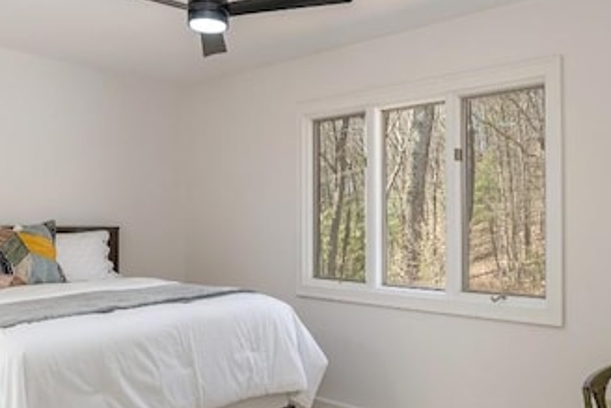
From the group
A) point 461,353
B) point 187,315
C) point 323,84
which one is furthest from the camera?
point 323,84

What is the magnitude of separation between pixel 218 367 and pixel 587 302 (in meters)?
1.76

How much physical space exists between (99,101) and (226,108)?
0.94m

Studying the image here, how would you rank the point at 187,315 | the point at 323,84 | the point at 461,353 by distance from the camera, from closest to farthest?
the point at 187,315 → the point at 461,353 → the point at 323,84

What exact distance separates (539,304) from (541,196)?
558 mm

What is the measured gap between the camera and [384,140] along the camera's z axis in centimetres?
367

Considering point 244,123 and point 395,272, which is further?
point 244,123

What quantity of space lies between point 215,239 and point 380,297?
1675mm

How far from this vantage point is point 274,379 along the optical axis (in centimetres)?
287

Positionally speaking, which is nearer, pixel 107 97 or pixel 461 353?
pixel 461 353

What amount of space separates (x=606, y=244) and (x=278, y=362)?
167cm

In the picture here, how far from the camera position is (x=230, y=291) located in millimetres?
3200

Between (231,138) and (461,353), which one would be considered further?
(231,138)

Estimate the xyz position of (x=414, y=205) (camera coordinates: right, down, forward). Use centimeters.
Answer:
(67, 1, 355)

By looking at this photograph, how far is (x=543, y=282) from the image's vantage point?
2.96 metres

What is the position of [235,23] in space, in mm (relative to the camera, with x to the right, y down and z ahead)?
(-392, -1031, 3382)

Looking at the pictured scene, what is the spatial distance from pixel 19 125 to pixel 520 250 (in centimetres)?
336

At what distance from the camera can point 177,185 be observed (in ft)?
16.4

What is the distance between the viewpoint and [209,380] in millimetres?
2601

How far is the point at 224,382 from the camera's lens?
2655mm

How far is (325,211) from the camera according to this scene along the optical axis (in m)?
4.04

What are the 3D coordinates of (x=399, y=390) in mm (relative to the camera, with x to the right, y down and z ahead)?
(566, 1113, 3438)

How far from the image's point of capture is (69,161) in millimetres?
4366
